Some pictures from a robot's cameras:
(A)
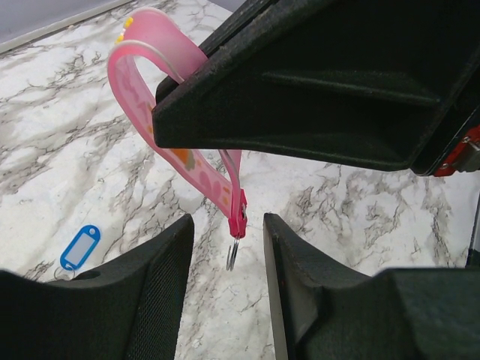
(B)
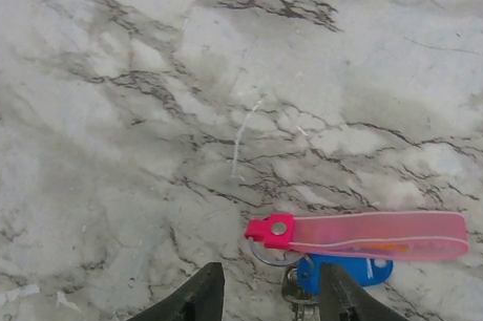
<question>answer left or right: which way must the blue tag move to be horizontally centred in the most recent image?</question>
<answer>Left</answer>
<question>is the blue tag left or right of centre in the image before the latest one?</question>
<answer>Left</answer>
